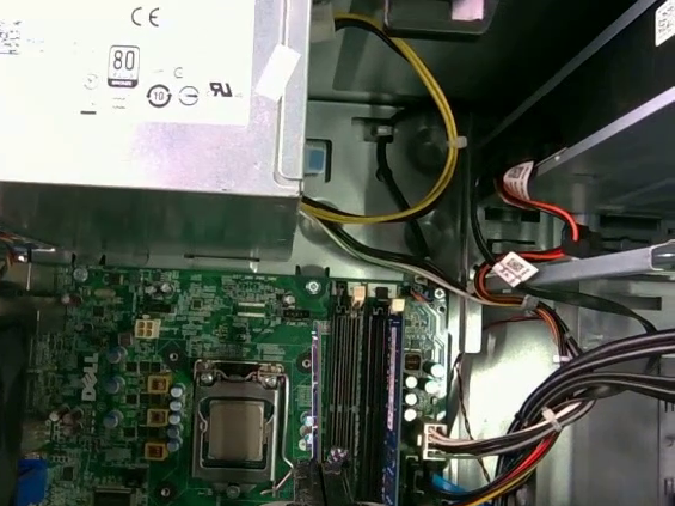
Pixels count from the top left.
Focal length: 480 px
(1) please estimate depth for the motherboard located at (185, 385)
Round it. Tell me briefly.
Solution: About 0.27 m.
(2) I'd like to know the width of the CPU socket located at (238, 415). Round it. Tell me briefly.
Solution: About 0.05 m, judging by the image.
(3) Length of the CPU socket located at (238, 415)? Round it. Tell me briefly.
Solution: 0.07 m end to end.
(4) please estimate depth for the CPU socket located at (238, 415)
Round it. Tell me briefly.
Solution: It's roughly 0.26 m from the lens.
